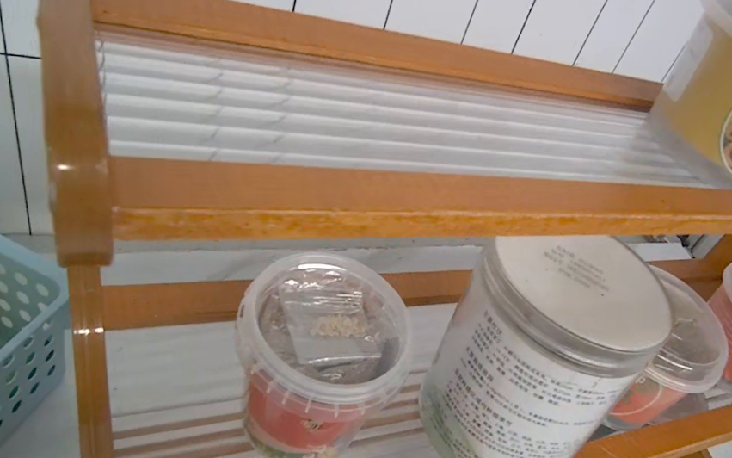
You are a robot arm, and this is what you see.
### What is the depth value of the surface at (309, 330)?
22.9 cm

### What is the depth value of the surface at (28, 131)?
46.8 cm

### What is the depth value of the surface at (28, 130)?
46.8 cm

### What is the depth value of the surface at (337, 425)?
22.3 cm

### What is the depth value of the surface at (616, 371)?
21.5 cm

### What is the depth value of the surface at (563, 331)?
20.8 cm

### Could you estimate how far the surface at (445, 405) is from the camera?
25.7 cm

### Next, the distance between the surface at (616, 371) and the surface at (309, 330).
12.2 cm

